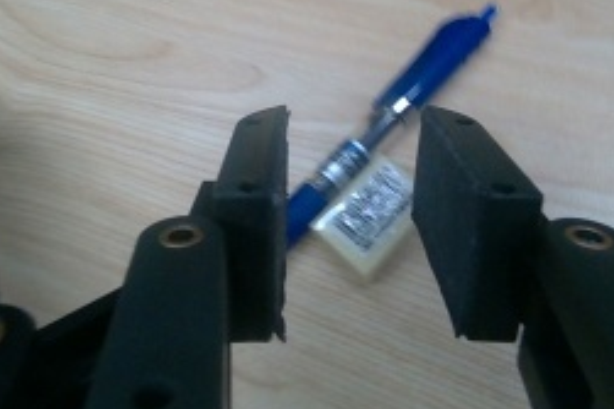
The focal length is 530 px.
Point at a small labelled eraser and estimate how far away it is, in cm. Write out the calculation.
Pixel: (363, 224)
Endpoints: (338, 254), (408, 175)
Apparent size = √((408 − 338)² + (254 − 175)²) = 106 px
Physical size ≈ 3.1 cm
Distance = focal length × physical size / apparent size = 530 × 3.1 / 106 = 15.5 cm
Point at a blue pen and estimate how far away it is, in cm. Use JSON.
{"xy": [458, 37], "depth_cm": 18.3}
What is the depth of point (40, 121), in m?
0.204
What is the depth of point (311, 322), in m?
0.155
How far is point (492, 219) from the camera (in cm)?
7.4
